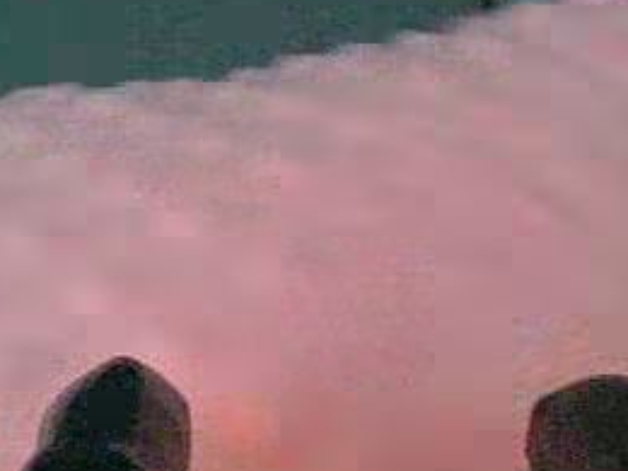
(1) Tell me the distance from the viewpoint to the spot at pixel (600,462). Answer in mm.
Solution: It's roughly 83 mm from the lens.
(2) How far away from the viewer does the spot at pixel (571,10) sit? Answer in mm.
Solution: I'd say 318 mm.
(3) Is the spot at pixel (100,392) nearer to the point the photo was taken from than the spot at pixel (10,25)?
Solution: Yes
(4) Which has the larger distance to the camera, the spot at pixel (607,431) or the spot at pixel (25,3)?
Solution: The spot at pixel (25,3), it's more distant.
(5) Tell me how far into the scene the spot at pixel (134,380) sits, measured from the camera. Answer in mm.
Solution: That's 94 mm.
